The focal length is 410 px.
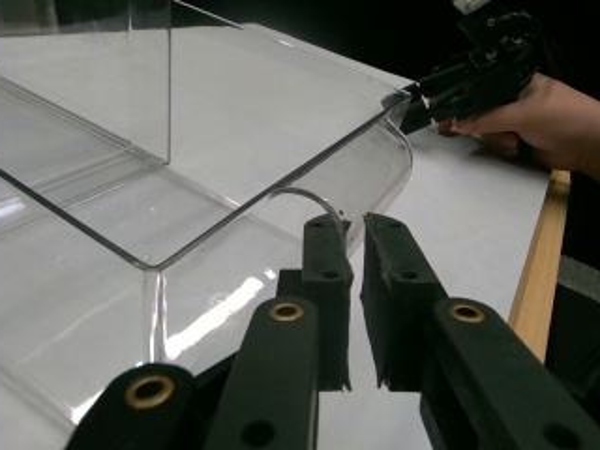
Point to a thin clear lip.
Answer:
(312, 199)

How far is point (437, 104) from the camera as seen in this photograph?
0.361 metres

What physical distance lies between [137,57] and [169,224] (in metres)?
0.101

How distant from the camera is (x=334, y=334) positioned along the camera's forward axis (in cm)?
7.9

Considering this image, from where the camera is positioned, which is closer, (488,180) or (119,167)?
(119,167)

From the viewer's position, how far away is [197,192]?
0.878ft

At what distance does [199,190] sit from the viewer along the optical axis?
0.884 feet

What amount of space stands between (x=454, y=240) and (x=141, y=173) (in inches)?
8.40

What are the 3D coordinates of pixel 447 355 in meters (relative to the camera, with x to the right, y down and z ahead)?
(0.024, 0.021, 0.064)

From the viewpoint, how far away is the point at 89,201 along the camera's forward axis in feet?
0.775

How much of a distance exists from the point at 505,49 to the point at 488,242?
0.181 m

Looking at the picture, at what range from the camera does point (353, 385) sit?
0.171 m

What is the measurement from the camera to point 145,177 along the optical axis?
0.876ft

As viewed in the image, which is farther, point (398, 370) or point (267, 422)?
point (398, 370)

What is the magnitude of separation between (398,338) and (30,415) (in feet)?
0.443

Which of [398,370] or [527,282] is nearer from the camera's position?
[398,370]

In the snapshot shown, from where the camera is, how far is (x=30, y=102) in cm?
31.8

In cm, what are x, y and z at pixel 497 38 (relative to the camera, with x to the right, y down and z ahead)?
(16.8, -15.8, 33.8)
